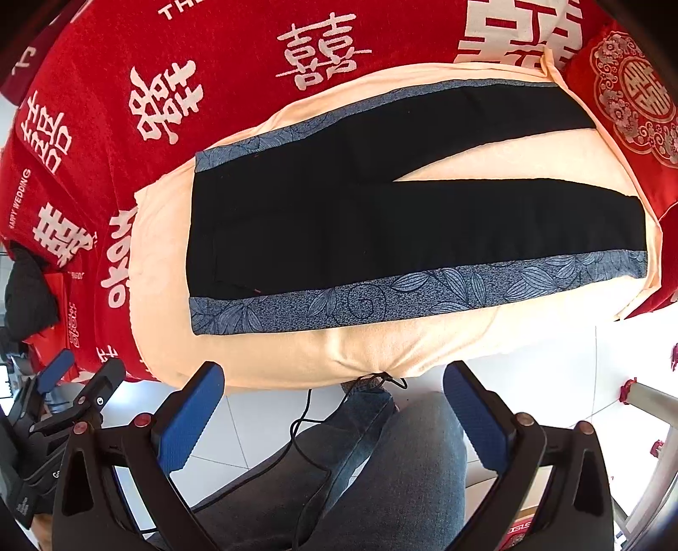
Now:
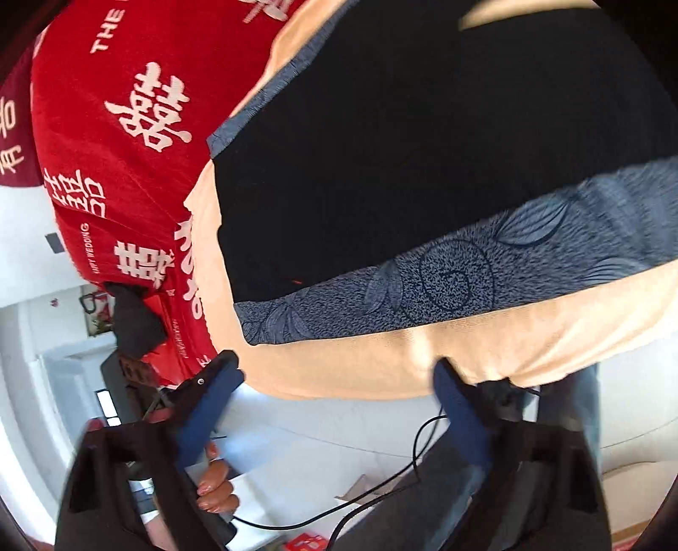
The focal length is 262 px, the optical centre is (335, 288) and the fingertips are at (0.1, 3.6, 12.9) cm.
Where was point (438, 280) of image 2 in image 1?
[357, 302]
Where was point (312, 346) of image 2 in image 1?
[249, 338]
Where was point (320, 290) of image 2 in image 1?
[277, 298]
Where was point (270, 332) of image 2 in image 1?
[221, 324]
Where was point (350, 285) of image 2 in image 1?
[301, 298]
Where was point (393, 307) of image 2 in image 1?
[327, 314]
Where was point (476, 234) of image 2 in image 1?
[381, 283]
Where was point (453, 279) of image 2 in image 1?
[365, 302]
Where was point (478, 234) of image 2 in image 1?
[382, 283]
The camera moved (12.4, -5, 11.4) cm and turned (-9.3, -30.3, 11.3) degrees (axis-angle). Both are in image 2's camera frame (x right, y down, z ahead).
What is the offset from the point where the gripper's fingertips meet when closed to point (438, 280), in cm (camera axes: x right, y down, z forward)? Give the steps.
Same point in image 1: (357, 302)
Lens distortion: too large to triangulate
Depth by eye ≈ 16.3 cm
Right of the camera ≈ 6.8 cm
Down from the camera ≈ -0.5 cm
Offset = (right, down, depth) − fingertips = (6.8, -0.5, 16.3) − (0.1, 3.6, 12.9) = (6.7, -4.1, 3.4) cm
Would the fingertips close on that exact spot? no
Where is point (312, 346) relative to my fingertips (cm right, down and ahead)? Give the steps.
Same point in image 1: (249, 338)
Lens distortion: small
Without the rotation = (249, 338) rotated by (9.3, 30.3, -11.3) degrees = (398, 295)
Shift in x = 398 − 312 = 86 px
Pixels from centre = 398 − 335 = 63 px
Depth = (focal length × move right − pixels from centre × move ahead) / shift = (262 × 12.4 − 63 × 11.4) / 86 = (3248.8 − 718.2) / 86 = 2530.6 / 86 = 29.4 cm
Right of the camera = (x − centre x) × depth / focal length = (312 − 335) × 29.4 / 262 = -2.6 cm
Down from the camera = (y − centre y) × depth / focal length = (346 − 288) × 29.4 / 262 = 6.5 cm
Offset = (right, down, depth) − fingertips = (-2.6, 6.5, 29.4) − (0.1, 3.6, 12.9) = (-2.7, 2.9, 16.5) cm
Would the fingertips close on that exact spot? no
